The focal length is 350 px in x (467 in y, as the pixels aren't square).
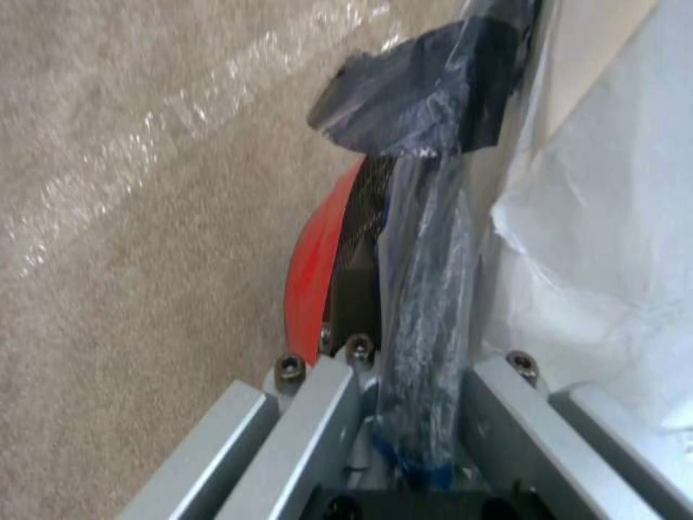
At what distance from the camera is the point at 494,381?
8.5 centimetres

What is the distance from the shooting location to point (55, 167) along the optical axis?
1.015ft

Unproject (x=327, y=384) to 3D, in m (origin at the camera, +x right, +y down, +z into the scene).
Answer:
(-0.004, 0.023, 0.086)

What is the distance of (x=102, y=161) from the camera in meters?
0.323

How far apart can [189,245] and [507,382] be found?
31.7 cm

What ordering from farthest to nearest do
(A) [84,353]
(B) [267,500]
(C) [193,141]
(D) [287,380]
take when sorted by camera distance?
(C) [193,141]
(A) [84,353]
(D) [287,380]
(B) [267,500]

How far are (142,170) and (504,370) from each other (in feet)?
1.141

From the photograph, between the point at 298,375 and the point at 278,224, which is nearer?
the point at 298,375

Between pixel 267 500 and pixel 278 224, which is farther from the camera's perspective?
pixel 278 224

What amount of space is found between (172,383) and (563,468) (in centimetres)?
31.8

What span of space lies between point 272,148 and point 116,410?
0.776 ft

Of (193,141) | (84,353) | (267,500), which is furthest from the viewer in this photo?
(193,141)

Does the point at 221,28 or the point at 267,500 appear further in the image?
the point at 221,28

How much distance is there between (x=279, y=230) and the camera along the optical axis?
37.5 cm

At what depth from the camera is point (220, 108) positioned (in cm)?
37.0

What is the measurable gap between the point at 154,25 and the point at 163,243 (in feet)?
0.563

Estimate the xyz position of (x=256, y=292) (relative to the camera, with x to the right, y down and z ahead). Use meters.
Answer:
(-0.087, 0.026, 0.353)

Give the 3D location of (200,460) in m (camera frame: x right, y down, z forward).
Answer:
(-0.029, 0.031, 0.071)

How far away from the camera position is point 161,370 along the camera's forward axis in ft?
1.026

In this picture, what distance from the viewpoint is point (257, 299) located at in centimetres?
35.2

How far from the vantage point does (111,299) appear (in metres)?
0.309

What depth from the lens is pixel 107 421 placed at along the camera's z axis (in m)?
0.294

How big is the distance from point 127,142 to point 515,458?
0.371m
